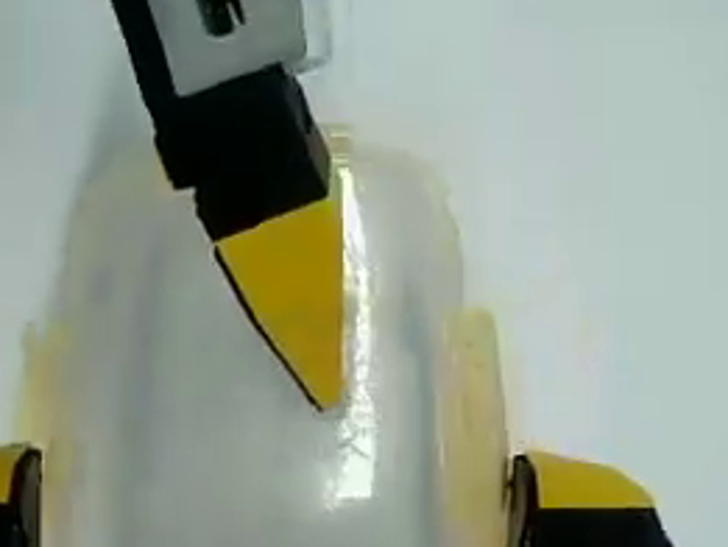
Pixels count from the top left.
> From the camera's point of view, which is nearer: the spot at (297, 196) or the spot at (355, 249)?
The spot at (297, 196).
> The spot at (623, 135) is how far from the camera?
26.0 cm.
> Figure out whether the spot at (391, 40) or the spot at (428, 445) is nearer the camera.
The spot at (428, 445).
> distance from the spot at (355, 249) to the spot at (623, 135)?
14.2 cm.
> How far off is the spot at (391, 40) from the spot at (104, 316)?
19.6 cm.
